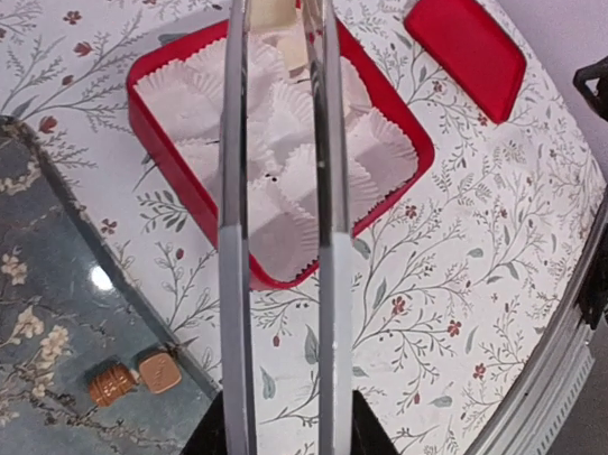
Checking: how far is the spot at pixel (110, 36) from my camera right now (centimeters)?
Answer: 26.9 centimeters or so.
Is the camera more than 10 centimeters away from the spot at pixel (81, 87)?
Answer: Yes.
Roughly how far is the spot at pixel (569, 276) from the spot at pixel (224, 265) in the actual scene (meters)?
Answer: They're about 0.544 meters apart.
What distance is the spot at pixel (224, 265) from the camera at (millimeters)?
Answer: The depth is 63 millimeters.
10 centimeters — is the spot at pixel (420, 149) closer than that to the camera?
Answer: No.
